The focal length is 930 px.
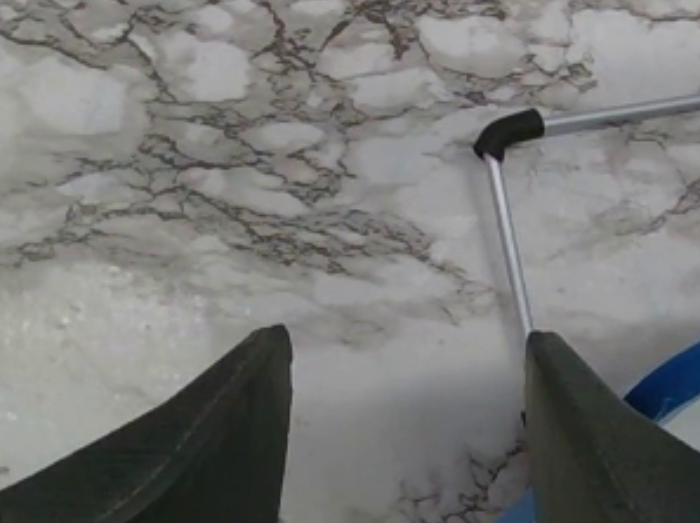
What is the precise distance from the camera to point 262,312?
0.304 m

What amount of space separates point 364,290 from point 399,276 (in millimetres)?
13

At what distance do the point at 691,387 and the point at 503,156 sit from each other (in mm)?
210

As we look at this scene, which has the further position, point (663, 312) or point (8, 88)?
point (663, 312)

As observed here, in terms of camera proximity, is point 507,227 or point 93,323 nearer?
point 93,323

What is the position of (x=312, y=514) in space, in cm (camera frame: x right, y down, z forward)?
(-1.1, 8.0, 29.9)

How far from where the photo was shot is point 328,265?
1.014ft

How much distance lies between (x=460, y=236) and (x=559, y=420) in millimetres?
215

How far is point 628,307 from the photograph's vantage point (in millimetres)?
324

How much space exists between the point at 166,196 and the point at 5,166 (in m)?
0.049

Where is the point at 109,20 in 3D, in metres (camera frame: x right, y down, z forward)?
(-0.077, -0.078, 0.306)

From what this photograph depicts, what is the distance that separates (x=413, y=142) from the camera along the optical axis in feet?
1.047

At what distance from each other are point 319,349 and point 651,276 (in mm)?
123

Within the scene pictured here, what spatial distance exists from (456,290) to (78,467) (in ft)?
0.752

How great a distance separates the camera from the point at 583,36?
0.335m

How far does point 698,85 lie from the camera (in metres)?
0.341

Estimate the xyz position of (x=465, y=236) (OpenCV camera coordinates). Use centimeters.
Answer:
(4.0, -0.9, 31.8)

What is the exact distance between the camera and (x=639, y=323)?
1.063ft

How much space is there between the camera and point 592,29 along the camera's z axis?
33.6 centimetres

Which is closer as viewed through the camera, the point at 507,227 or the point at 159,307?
the point at 159,307

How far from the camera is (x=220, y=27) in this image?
0.312 metres
